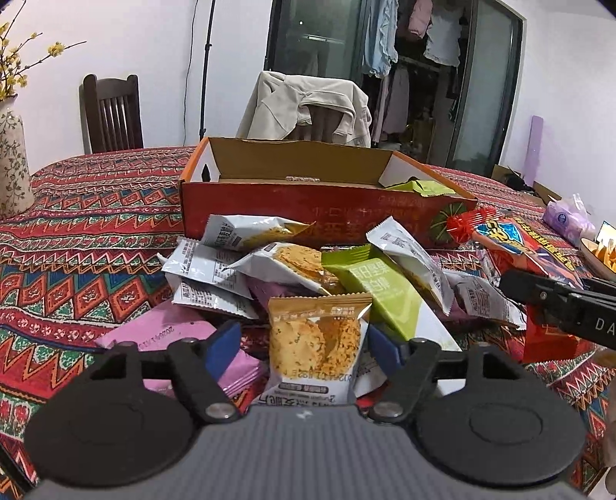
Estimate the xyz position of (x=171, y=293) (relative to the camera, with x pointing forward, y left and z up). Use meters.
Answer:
(0.209, 0.106, -0.030)

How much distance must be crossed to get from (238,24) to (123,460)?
2.050 m

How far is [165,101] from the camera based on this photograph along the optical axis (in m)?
1.243

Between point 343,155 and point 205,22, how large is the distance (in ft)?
5.326

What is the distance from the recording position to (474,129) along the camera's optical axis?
221.9 cm

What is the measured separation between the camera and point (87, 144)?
64.4 centimetres

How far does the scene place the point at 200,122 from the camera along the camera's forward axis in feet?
5.299

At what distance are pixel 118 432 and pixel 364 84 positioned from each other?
137.08 inches

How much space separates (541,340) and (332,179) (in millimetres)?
410

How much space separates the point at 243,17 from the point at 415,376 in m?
2.056

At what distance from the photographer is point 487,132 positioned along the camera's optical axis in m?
2.234

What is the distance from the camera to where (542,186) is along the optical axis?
2110 millimetres

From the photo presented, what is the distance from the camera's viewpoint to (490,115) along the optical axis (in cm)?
213.1

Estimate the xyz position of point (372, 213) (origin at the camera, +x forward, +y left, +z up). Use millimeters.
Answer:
(276, -65, 41)

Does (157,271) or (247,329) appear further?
(157,271)

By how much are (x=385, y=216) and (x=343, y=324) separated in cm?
16.1

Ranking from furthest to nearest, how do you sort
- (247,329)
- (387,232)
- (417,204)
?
(417,204) > (387,232) > (247,329)

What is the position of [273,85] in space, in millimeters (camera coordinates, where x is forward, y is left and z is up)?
(1054, 135, 718)

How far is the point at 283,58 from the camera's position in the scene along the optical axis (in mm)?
1702

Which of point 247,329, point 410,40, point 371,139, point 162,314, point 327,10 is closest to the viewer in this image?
point 162,314

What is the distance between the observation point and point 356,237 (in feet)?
0.956

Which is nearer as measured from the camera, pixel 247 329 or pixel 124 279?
pixel 247 329
